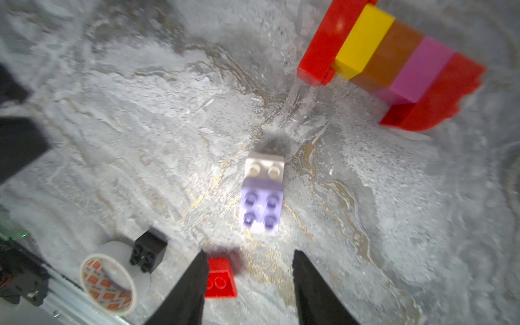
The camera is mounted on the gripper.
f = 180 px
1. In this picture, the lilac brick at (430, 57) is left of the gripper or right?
Should be right.
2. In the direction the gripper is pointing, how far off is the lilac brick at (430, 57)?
Around 0.062 metres to go.
